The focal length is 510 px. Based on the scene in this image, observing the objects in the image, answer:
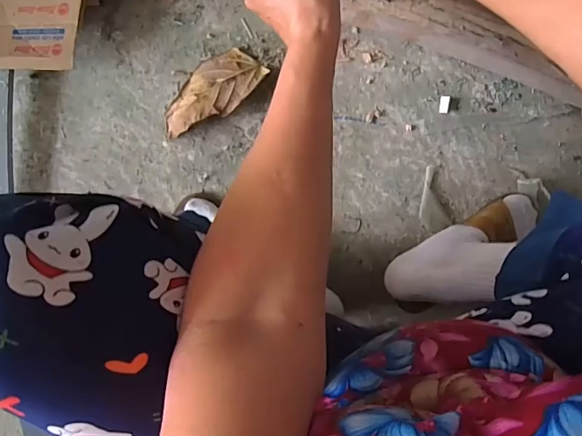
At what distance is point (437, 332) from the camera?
35.3 centimetres

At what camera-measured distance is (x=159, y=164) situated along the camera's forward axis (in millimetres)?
585

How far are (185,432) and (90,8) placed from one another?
20.80 inches

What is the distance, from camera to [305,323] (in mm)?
276

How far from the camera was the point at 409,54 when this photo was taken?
0.60m

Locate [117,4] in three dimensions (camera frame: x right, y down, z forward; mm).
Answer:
(-215, -260, 546)

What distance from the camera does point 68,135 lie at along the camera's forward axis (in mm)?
565

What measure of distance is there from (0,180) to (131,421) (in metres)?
0.40

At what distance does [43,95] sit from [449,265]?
0.53 m

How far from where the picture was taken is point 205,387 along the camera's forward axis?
0.23 metres

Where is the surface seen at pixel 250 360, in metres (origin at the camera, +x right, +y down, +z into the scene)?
(-0.021, 0.069, 0.240)

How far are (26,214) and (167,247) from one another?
0.09 m

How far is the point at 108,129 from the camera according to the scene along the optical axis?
572 millimetres

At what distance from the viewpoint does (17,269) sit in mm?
209

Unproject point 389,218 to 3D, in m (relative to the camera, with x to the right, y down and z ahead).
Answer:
(0.123, 0.000, 0.622)

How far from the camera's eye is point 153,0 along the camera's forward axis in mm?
556
